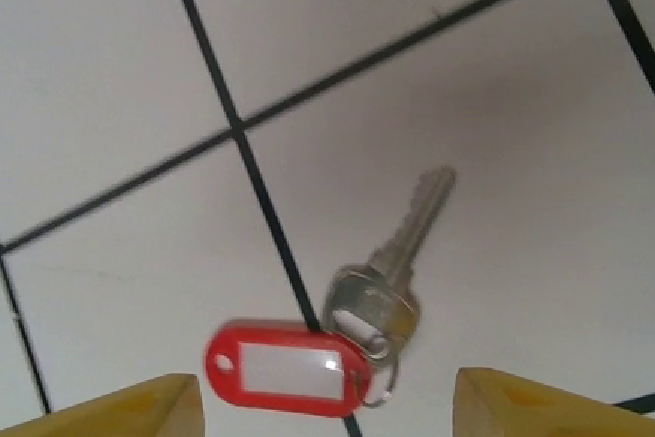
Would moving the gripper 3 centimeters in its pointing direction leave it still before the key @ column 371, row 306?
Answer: yes
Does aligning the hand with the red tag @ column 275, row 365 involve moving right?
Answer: no
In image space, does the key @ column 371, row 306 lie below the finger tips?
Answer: No.
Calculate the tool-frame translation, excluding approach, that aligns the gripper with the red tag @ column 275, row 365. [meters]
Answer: It's 0.01 meters to the left and 0.04 meters down in the gripper's frame.
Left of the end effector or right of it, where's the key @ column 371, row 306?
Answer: From what I can see, right.
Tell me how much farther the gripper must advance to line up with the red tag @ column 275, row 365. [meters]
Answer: The red tag @ column 275, row 365: 0.05 meters.
